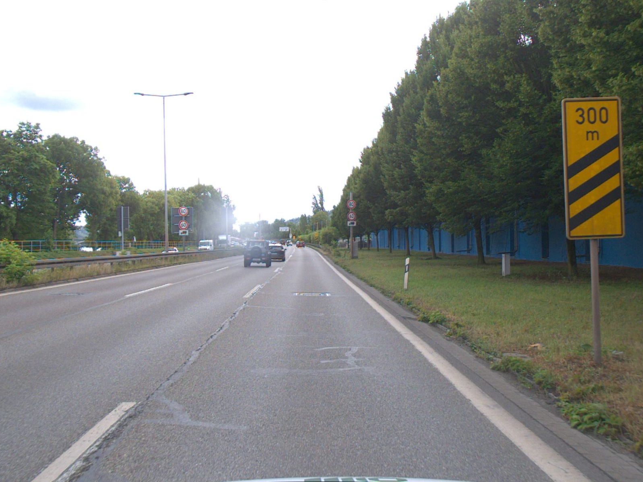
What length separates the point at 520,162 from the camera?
2092 cm

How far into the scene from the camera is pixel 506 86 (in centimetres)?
2129

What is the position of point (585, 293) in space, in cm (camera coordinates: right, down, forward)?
(695, 131, 1706)

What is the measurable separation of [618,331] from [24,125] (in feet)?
219

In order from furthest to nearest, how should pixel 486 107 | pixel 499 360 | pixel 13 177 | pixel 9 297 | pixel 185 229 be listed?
pixel 13 177
pixel 185 229
pixel 486 107
pixel 9 297
pixel 499 360

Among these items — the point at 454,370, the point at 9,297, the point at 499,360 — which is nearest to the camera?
the point at 454,370

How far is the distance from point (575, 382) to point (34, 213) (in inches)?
2797

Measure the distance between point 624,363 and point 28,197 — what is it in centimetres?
7120

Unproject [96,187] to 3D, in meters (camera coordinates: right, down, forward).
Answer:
(-26.26, -5.95, 75.68)

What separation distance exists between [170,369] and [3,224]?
65338 mm

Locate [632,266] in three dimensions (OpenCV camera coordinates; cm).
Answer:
(1459, 112, 3045)

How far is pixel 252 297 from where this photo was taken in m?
18.4

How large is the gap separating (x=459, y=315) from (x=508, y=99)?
11690 millimetres

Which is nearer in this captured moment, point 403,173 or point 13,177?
point 403,173

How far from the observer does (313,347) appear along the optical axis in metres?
9.52

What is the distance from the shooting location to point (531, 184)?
23807 millimetres

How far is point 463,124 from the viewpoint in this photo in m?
24.7

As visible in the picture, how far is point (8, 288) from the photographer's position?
1924 centimetres

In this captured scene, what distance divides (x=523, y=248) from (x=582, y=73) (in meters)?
34.4

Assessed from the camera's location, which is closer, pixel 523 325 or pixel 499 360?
pixel 499 360

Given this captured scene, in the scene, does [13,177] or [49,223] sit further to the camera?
[49,223]

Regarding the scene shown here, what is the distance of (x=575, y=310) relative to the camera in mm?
13522

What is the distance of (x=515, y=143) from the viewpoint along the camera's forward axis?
69.7ft
